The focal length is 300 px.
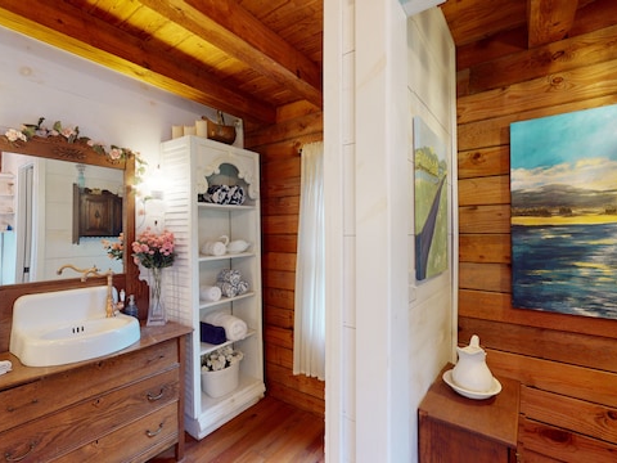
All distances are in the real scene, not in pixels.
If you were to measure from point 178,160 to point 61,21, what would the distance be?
0.87 meters

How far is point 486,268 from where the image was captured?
1.55 metres

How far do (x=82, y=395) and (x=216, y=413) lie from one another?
0.93 metres

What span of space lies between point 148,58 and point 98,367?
5.49 ft

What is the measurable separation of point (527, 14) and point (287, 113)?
161cm

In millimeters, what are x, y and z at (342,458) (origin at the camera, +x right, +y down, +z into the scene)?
(101, 684, 895)

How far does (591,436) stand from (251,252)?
2.14 metres

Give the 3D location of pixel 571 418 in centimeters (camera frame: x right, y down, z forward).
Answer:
(118, 84, 136)

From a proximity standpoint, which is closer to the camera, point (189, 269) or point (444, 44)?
point (444, 44)

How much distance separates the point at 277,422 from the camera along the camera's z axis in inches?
84.8

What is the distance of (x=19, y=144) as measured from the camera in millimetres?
1537

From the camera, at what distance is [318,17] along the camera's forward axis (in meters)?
1.47

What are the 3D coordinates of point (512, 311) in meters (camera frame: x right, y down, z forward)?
(1.01, 0.40, 1.49)

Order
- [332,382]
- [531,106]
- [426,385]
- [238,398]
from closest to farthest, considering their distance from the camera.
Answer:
[332,382] → [426,385] → [531,106] → [238,398]

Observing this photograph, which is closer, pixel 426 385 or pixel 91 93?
pixel 426 385

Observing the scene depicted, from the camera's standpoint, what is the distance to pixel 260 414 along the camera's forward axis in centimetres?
223

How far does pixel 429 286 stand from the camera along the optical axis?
1.24m

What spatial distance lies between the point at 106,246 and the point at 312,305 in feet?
4.71

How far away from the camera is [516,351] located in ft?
4.84

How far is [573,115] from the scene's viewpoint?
1.33m

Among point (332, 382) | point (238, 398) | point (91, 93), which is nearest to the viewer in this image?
point (332, 382)

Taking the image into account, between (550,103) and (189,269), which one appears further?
(189,269)

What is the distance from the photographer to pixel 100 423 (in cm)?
145
